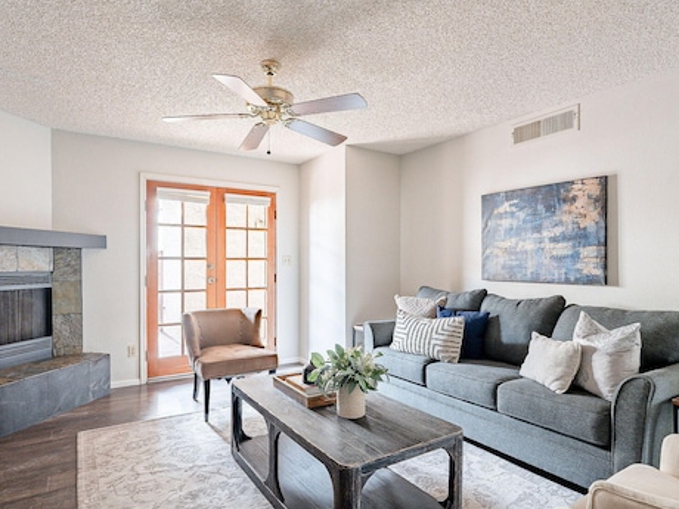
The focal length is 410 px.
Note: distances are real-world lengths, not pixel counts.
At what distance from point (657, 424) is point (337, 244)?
10.5ft

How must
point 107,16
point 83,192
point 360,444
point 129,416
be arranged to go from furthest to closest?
point 83,192 → point 129,416 → point 107,16 → point 360,444

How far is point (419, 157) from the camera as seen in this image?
4.76 metres

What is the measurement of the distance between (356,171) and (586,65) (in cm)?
241

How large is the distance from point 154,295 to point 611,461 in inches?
164

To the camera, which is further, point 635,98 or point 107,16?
point 635,98

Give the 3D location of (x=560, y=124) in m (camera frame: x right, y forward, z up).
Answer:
(1.80, 3.41, 1.06)

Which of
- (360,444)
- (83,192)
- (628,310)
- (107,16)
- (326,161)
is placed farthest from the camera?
(326,161)

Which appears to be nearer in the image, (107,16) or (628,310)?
(107,16)

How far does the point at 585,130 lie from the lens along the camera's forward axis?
3267 millimetres

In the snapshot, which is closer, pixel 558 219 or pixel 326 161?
pixel 558 219

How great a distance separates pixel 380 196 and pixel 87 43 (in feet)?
10.4

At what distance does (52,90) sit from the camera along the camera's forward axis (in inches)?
121

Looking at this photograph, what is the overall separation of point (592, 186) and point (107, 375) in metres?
4.57

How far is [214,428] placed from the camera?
10.3 feet

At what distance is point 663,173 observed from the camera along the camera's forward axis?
2851mm

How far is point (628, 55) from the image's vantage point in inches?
103

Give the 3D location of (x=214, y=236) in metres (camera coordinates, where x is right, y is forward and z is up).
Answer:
(-1.47, 4.78, 0.20)

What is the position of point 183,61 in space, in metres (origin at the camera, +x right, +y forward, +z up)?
(-1.00, 2.63, 1.24)

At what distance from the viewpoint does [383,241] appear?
483 cm

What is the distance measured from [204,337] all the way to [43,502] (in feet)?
5.96

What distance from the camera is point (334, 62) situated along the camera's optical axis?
268 centimetres

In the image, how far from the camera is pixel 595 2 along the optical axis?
2.07 meters
